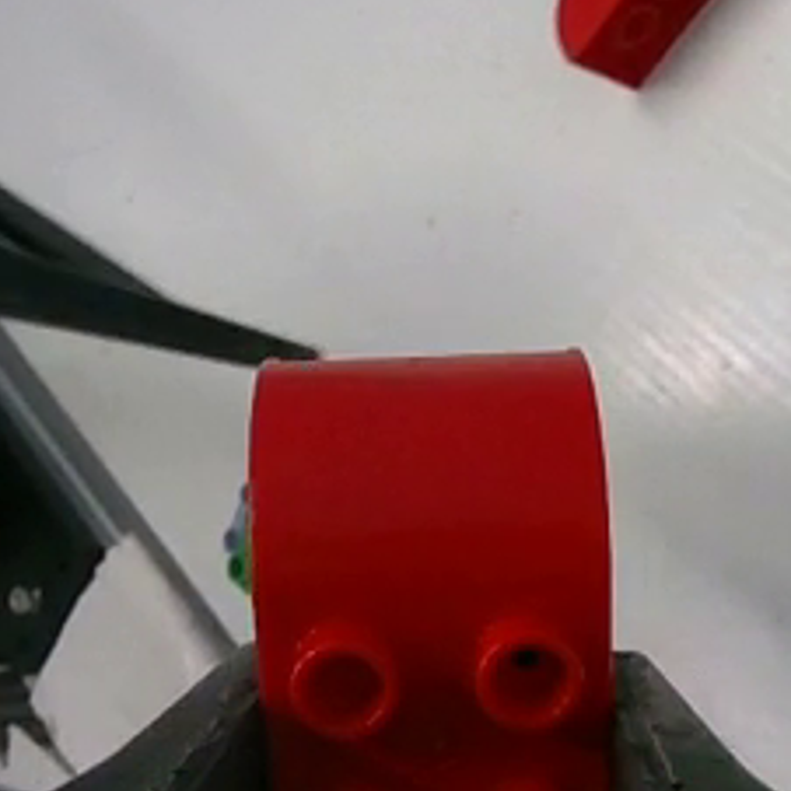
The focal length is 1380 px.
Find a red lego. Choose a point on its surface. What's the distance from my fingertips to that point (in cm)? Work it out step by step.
Where the fingertips would meet: pixel (447, 674), depth ≈ 14.9 cm
Red lego: pixel (425, 491), depth ≈ 12.6 cm
Ahead = object depth − fingertip depth = 12.6 − 14.9 = -2.3 cm
Right of the fingertips ≈ -0.1 cm
Down from the fingertips ≈ -2.0 cm
Distance = √(ahead² + right² + down²) = √((-2.3)² + (-0.1)² + (-2.0)²) = 3.0 cm
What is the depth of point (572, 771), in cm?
12.9
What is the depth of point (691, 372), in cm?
36.5
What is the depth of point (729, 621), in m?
0.355
